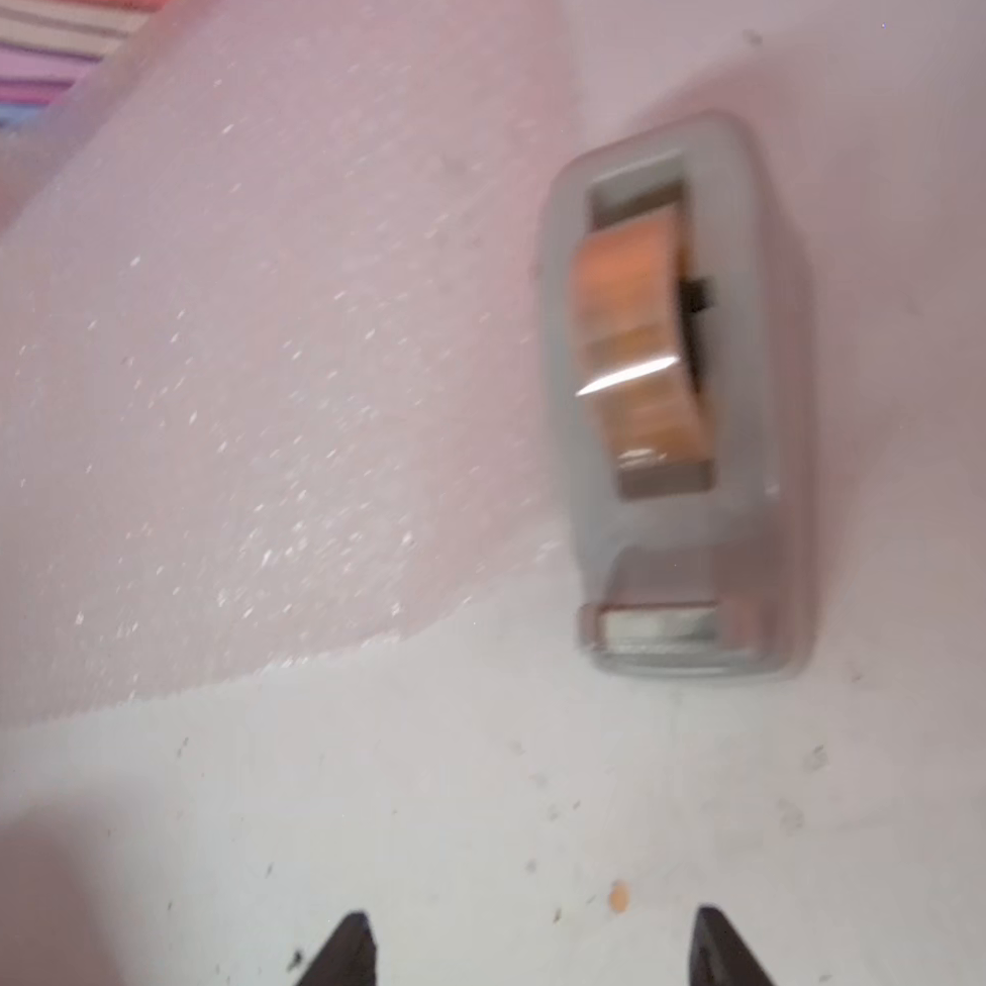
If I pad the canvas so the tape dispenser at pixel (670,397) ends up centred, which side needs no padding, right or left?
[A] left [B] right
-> A
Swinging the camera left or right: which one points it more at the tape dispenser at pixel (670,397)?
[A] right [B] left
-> A
